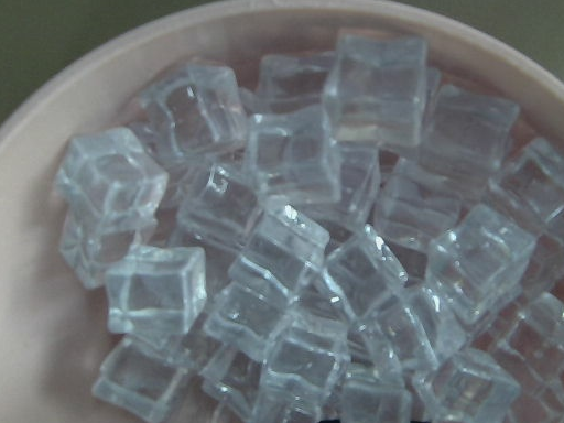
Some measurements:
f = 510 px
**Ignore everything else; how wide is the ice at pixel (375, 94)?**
Approximately 1.0 in

